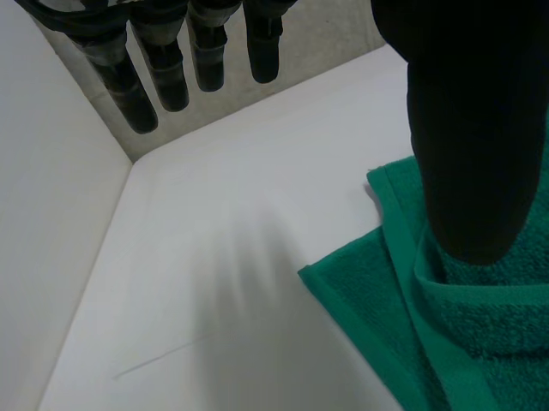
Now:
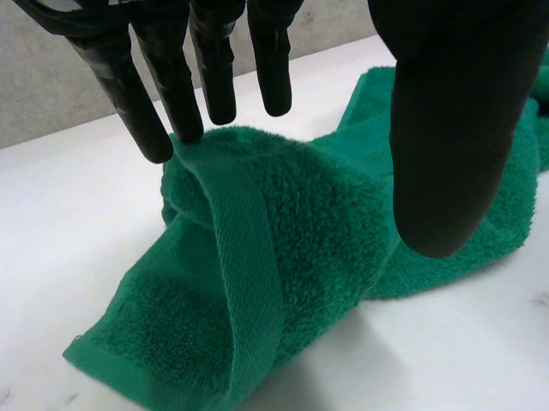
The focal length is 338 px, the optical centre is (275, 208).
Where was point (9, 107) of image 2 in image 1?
[195, 96]
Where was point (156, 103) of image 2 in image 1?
[313, 79]
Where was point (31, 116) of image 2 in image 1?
[210, 102]
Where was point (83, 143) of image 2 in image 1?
[265, 121]
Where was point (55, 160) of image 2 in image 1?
[249, 137]
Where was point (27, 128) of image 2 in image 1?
[207, 114]
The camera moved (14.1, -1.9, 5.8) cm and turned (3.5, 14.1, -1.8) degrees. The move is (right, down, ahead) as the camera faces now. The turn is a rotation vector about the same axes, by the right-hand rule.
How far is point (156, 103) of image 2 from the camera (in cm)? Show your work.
In image 1: (313, 79)
Lens distortion: small
With the camera's turn undone = (313, 79) rotated by (-3.5, -14.1, 1.8) degrees = (233, 102)
Disparity in x = 233 - 156 = 77 px
Pixels from centre = 233 - 275 = -42 px
Depth = (focal length × move right - pixels from centre × move ahead) / disparity = (338 × 14.1 - (-42) × 5.8) / 77 = (4765.8 - (-243.6)) / 77 = 5009.4 / 77 = 65.1 cm
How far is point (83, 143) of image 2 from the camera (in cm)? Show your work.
In image 1: (265, 121)
Lens distortion: small
With the camera's turn undone = (265, 121) rotated by (-3.5, -14.1, 1.8) degrees = (183, 138)
Disparity in x = 183 - 83 = 100 px
Pixels from centre = 183 - 275 = -92 px
Depth = (focal length × move right - pixels from centre × move ahead) / disparity = (338 × 14.1 - (-92) × 5.8) / 100 = (4765.8 - (-533.6)) / 100 = 5299.4 / 100 = 53.0 cm
